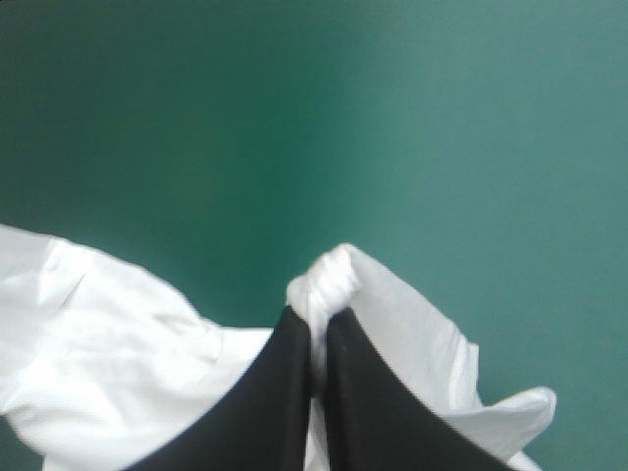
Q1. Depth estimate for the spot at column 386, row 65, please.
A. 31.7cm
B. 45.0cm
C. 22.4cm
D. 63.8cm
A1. B. 45.0cm

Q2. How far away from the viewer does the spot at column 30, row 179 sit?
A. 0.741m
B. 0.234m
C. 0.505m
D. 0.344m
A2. C. 0.505m

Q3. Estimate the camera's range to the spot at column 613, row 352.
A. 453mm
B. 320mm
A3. B. 320mm

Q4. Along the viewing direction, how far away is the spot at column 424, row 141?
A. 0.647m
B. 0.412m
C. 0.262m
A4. B. 0.412m

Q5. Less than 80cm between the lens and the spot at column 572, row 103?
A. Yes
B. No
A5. A. Yes

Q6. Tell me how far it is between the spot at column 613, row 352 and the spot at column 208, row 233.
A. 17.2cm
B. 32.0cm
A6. B. 32.0cm

